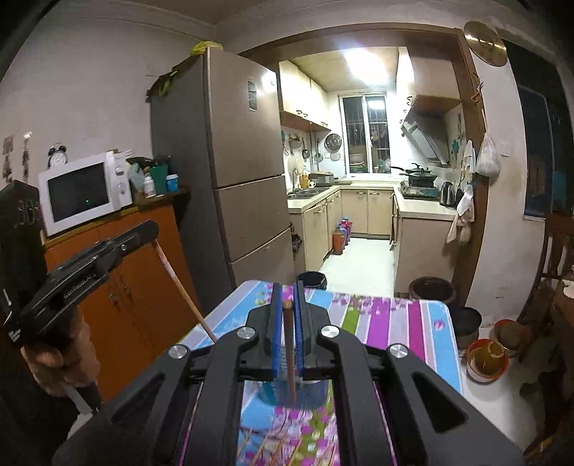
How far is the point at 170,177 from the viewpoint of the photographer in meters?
0.892

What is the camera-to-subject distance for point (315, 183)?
9.970 feet

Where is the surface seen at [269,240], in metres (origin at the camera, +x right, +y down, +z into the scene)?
(-0.111, 0.019, 1.264)

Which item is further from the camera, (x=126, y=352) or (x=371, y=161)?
(x=371, y=161)

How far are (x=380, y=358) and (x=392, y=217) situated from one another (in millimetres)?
2884

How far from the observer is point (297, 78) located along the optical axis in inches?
78.98

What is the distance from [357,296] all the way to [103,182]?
1037mm

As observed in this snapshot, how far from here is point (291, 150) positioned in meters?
2.797

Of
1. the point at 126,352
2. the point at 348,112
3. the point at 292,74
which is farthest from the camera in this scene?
the point at 348,112

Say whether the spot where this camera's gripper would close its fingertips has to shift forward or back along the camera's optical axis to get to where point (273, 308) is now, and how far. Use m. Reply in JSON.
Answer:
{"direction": "back", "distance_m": 0.030}

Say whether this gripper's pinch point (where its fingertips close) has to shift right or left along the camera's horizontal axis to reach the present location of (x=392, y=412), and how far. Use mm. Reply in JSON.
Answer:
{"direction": "right", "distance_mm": 33}

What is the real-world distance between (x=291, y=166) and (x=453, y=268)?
2244 millimetres

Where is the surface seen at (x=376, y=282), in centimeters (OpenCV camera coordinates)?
(87.9, 45.8, 206.1)

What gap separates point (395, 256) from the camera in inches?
80.76

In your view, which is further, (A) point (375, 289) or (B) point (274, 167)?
(A) point (375, 289)

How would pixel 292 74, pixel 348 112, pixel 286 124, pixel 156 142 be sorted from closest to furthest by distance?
1. pixel 156 142
2. pixel 292 74
3. pixel 286 124
4. pixel 348 112

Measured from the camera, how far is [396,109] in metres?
2.702

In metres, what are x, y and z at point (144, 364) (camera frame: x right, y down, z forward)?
(-0.713, 0.630, 0.782)

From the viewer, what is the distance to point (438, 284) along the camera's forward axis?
4.607ft

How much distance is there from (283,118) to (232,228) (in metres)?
1.637

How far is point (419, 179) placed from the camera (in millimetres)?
1849

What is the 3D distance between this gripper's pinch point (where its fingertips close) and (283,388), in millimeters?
306

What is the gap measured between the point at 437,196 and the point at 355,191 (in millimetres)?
1357

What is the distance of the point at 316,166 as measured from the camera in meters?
3.478

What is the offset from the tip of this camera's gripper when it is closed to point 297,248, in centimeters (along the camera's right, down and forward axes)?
(7.8, 6.8, 180.8)

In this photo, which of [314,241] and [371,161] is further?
[371,161]

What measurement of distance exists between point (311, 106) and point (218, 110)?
1.983 meters
